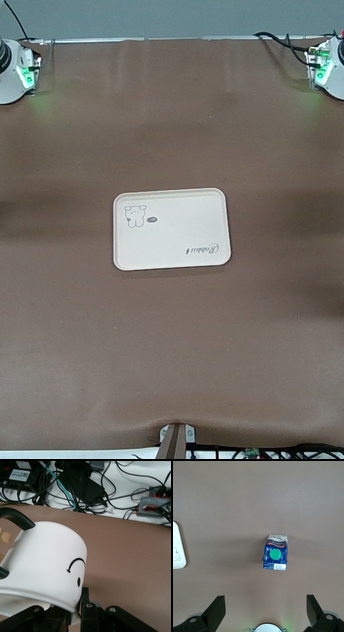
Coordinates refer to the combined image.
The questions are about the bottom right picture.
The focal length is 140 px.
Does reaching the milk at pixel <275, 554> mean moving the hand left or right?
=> Right.
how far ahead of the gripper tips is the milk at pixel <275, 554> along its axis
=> 24.4 centimeters.
